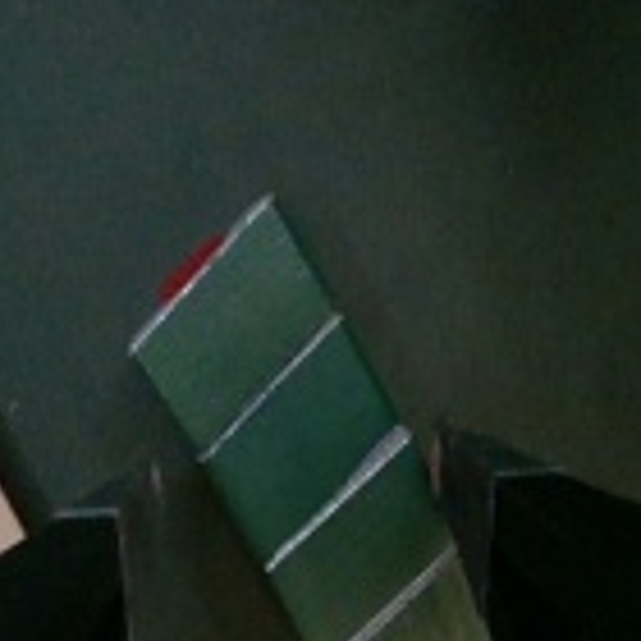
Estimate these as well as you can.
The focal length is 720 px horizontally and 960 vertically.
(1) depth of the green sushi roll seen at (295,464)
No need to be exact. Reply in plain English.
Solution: Estimated at 6 inches.
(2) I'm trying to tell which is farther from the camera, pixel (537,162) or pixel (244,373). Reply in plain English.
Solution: It would be pixel (537,162).
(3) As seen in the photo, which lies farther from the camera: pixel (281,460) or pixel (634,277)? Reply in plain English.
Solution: The more distant is pixel (634,277).
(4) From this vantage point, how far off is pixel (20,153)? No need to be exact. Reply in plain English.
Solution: About 7 inches from the camera.
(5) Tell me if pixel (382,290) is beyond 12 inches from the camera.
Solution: no
